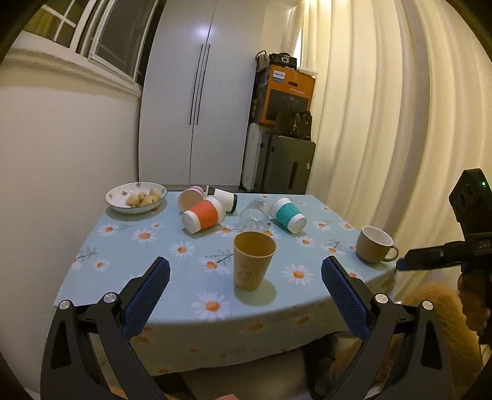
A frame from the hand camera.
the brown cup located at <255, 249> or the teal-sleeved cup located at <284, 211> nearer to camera The brown cup
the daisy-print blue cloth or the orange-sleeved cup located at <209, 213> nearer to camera The daisy-print blue cloth
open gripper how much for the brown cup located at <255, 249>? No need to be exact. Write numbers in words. Six centimetres
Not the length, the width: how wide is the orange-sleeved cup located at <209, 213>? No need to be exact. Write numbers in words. Six centimetres
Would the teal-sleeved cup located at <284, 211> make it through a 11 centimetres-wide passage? Yep
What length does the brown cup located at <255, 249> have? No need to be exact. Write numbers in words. Ten centimetres
